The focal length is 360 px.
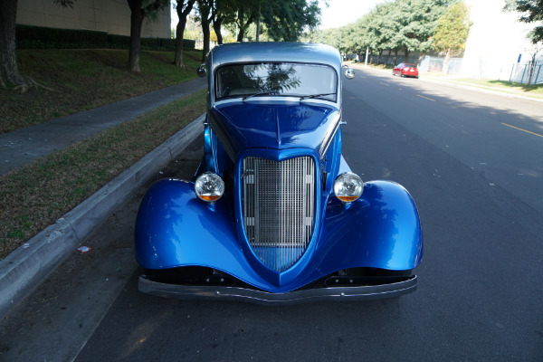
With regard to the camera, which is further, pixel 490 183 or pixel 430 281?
pixel 490 183

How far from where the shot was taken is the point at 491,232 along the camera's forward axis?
4223 millimetres

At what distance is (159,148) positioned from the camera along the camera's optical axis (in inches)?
250

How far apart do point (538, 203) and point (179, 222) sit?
4.97 m

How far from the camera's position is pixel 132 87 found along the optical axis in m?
13.7

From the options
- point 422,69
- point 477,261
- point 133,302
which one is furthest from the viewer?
point 422,69

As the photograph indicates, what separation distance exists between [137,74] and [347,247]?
15.6 m

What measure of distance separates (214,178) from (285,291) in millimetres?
1022

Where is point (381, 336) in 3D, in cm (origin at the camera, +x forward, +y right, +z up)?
(263, 80, -113)

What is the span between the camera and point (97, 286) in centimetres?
309

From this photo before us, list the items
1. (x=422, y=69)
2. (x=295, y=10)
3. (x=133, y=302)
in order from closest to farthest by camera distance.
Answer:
1. (x=133, y=302)
2. (x=295, y=10)
3. (x=422, y=69)

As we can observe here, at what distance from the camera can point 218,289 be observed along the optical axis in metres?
2.51

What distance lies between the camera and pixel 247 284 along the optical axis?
2.66 meters

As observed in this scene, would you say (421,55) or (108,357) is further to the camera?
(421,55)

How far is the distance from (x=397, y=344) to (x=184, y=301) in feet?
5.49

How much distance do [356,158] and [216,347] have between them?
496 cm

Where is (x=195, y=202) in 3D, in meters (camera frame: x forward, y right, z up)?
(2.91, -0.61, -0.17)

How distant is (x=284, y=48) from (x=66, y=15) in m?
20.6

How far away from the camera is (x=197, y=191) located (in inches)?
112

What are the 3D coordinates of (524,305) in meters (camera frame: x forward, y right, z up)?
(2.97, 2.07, -1.02)

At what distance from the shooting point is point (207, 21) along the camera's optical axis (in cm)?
2548

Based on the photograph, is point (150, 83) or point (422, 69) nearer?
point (150, 83)

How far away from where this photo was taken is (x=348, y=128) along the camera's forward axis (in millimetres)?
9555
